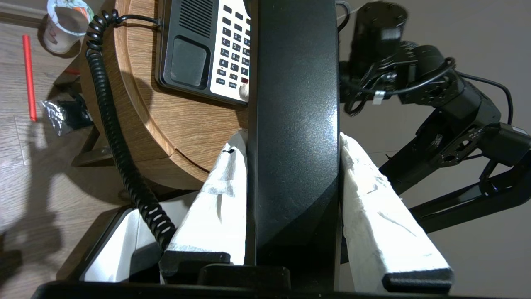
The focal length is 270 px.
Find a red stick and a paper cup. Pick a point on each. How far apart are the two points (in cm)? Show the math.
Red stick: at (28, 78), depth ≈ 71.4 cm
Paper cup: at (66, 25), depth ≈ 66.0 cm
Offset in the image plane ≈ 18.9 cm
Depth offset = 71.4 - 66.0 = 5.4 cm
Straight-line distance = √(offset in the image plane² + depth offset²) = √(18.9² + 5.4²) = 19.7 cm
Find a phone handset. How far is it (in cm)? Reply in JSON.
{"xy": [294, 104], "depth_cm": 9.4}
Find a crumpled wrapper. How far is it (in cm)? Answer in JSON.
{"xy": [66, 116], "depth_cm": 76.9}
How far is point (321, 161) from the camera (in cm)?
9.2
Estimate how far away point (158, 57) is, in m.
0.339
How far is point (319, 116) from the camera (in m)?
0.094
